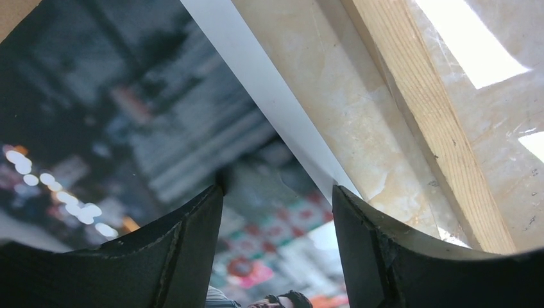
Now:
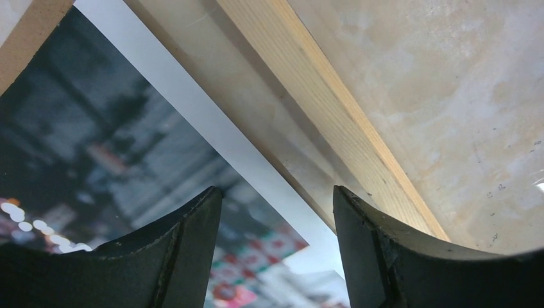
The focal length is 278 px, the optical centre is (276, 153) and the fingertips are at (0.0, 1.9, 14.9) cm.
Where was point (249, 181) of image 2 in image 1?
[285, 141]
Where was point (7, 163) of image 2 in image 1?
[19, 103]
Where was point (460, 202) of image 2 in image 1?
[503, 178]
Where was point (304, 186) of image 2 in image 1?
[343, 151]
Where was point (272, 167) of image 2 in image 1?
[314, 126]
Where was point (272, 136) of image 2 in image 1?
[318, 90]
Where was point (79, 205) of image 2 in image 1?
[94, 159]
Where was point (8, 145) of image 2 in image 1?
[23, 83]
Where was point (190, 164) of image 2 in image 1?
[223, 117]
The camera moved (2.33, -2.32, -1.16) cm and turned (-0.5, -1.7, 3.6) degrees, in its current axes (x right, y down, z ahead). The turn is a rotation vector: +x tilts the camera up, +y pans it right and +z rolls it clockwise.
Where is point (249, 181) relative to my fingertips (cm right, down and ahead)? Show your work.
Match in image 1: (285, 141)
Lens distortion: small
Without the rotation = (285, 141) rotated by (0.5, 1.7, -3.6) degrees = (292, 138)
Parallax in x = 292 - 249 = 43 px
Pixels from centre = 292 - 276 = 16 px
Depth = (focal length * move right - pixels from centre * move ahead) / parallax = (278 * 2.33 - 16 * (-1.16)) / 43 = (647.74 - (-18.56)) / 43 = 666.3 / 43 = 15.5 cm
Right of the camera = (x - centre x) * depth / focal length = (249 - 276) * 15.5 / 278 = -1.5 cm
Down from the camera = (y - centre y) * depth / focal length = (181 - 153) * 15.5 / 278 = 1.6 cm
Offset = (right, down, depth) - fingertips = (-1.5, 1.6, 15.5) - (0.0, 1.9, 14.9) = (-1.5, -0.3, 0.6) cm
Would the fingertips close on that exact spot? maybe
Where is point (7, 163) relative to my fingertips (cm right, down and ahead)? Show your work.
Match in image 1: (19, 103)
Lens distortion: small
Without the rotation = (19, 103) rotated by (0.5, 1.7, -3.6) degrees = (31, 117)
Parallax in y = 117 - 163 = -46 px
Pixels from centre = 117 - 153 = -36 px
Depth = (focal length * move down - pixels from centre * move ahead) / parallax = (278 * (-2.32) - (-36) * (-1.16)) / (-46) = (-644.96 - 41.76) / (-46) = -686.72 / (-46) = 14.9 cm
Right of the camera ~ -14.6 cm
Down from the camera ~ 0.5 cm
Offset = (right, down, depth) - fingertips = (-14.6, 0.5, 14.9) - (0.0, 1.9, 14.9) = (-14.6, -1.4, 0.0) cm
Would the fingertips close on that exact spot? no
